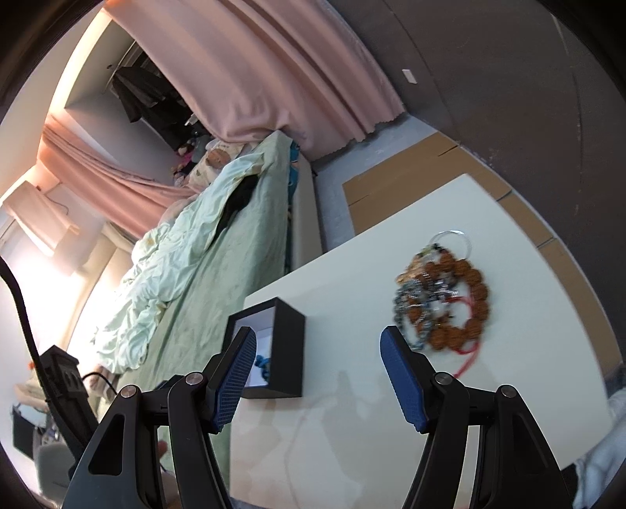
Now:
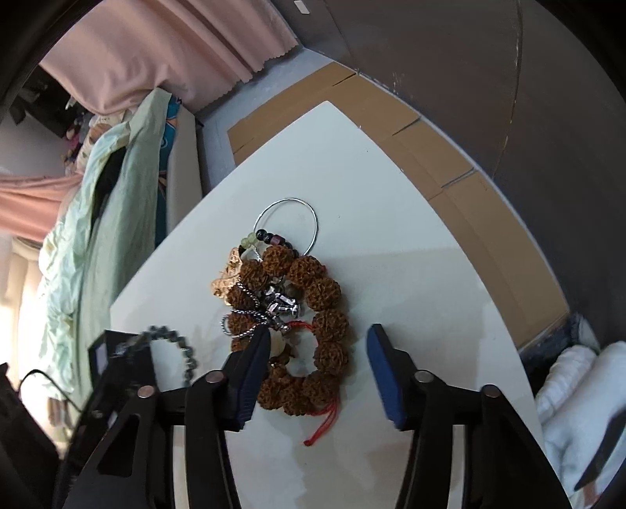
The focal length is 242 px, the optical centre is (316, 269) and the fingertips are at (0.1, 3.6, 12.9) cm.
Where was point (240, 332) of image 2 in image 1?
[416, 304]
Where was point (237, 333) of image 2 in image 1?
[414, 304]
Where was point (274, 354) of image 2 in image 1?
[438, 316]
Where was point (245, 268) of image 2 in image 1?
[425, 266]
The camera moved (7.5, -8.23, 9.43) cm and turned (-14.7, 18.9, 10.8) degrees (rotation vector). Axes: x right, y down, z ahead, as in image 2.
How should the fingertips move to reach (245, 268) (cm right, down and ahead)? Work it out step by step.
In image 1: (425, 266)
Lens distortion: too large to triangulate
Depth by eye: about 14.2 cm
Right of the camera = (x - centre x) * depth / focal length = (245 - 316) * 14.2 / 242 = -4.2 cm
Down from the camera = (y - centre y) * depth / focal length = (268 - 269) * 14.2 / 242 = -0.1 cm
Offset = (right, down, depth) - fingertips = (-4.2, -0.1, 14.2) - (0.1, 3.6, 12.9) = (-4.3, -3.7, 1.3) cm
Between the fingers? no
